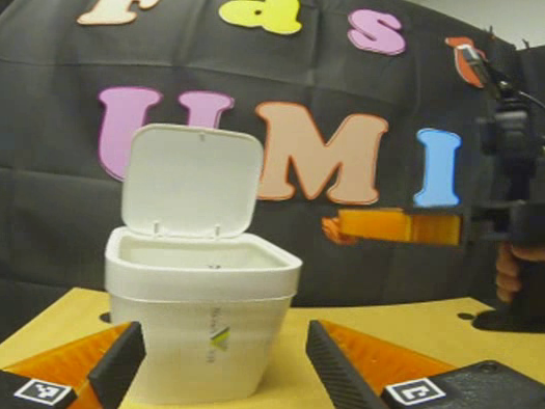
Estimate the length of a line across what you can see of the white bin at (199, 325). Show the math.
Real size ≈ 20.4 cm
Edge pixels: (104, 262), (301, 268)
Apparent size = √((301 - 104)² + (268 - 262)²) = 197 px
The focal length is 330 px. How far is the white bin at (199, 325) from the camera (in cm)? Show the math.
Distance = focal length · real size / apparent size = 330 · 20.4 / 197 = 34.2 cm
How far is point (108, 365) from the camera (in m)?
0.10
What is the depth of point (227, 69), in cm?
77.4
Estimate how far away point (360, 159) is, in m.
0.80
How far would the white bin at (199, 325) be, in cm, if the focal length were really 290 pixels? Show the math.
Distance = focal length · real size / apparent size = 290 · 20.4 / 197 = 30.0 cm
